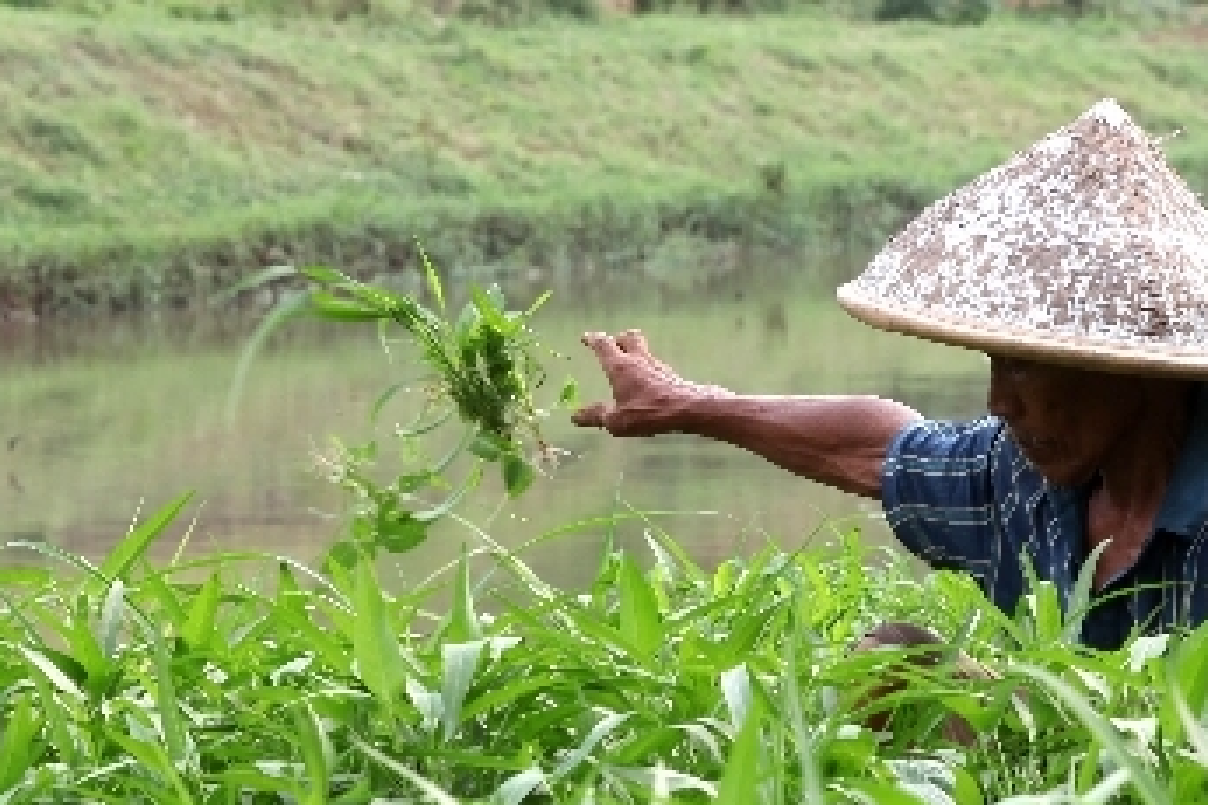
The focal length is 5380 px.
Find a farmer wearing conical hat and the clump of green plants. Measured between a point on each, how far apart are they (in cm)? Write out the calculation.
Farmer wearing conical hat: at (1066, 404), depth ≈ 477.8 cm
Clump of green plants: at (449, 404), depth ≈ 448.0 cm
Gap in the image plane ≈ 56.1 cm
Depth gap = 477.8 - 448.0 = 29.8 cm
Total distance = sqrt(gap in the image plane^2 + depth gap^2) = sqrt(56.1^2 + 29.8^2) = 63.5 cm
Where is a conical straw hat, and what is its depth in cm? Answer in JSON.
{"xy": [1083, 267], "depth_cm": 468.2}
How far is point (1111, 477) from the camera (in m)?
4.87
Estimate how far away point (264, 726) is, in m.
4.02
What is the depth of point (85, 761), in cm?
393.9
